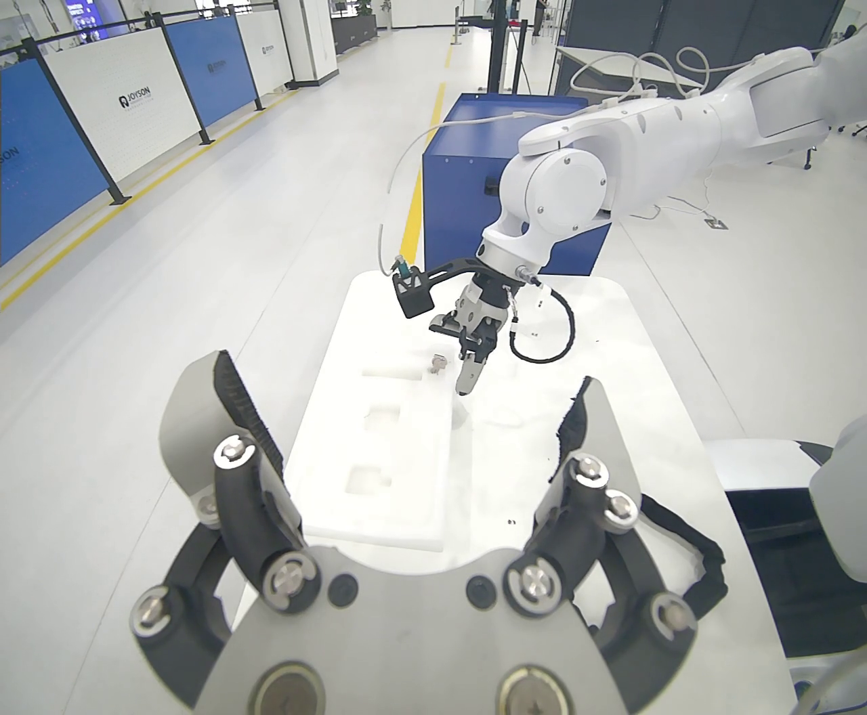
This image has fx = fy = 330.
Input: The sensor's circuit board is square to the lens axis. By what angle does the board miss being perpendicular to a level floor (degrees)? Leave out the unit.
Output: 48
